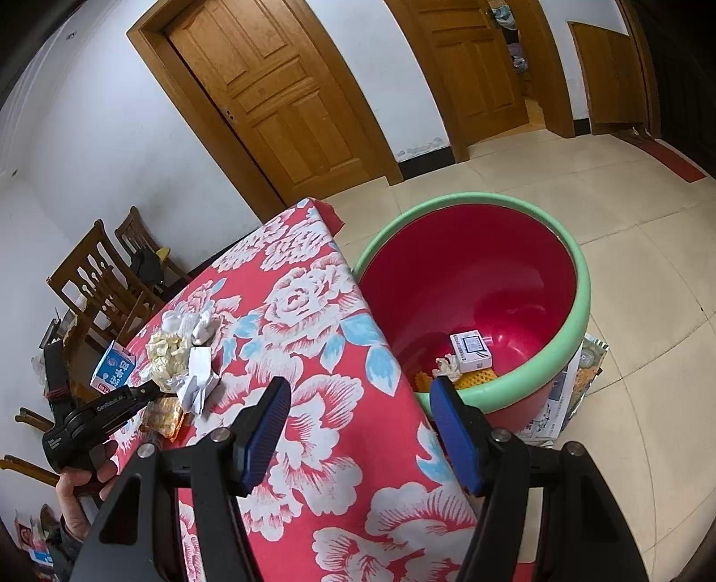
- How much distance separates the camera from the green-rimmed red plastic tub @ (x=568, y=323)? Use a full sentence.
- The picture puts the green-rimmed red plastic tub @ (x=568, y=323) at a depth of 13.8 centimetres.
- How much distance separates the camera from point (x=390, y=375)? Use a full sentence.
- The picture puts point (x=390, y=375) at a depth of 16.3 centimetres.
- How much distance separates the camera from point (x=412, y=451)? Use a full sentence.
- The picture puts point (x=412, y=451) at a depth of 12.7 centimetres.
- How much distance separates the camera from point (x=194, y=268)? Use a full sentence.
- The picture puts point (x=194, y=268) at a depth of 202.0 centimetres.
- How much distance separates the camera from point (x=357, y=141)? Use a full sentence.
- The picture puts point (x=357, y=141) at a depth of 154.2 centimetres.
- How much distance separates the camera from point (x=480, y=379)? Use a full sentence.
- The picture puts point (x=480, y=379) at a depth of 35.7 centimetres.
- please estimate depth for point (x=295, y=522)
Use a full sentence.
- The z-distance from the camera to point (x=295, y=522) is 12.4 centimetres.
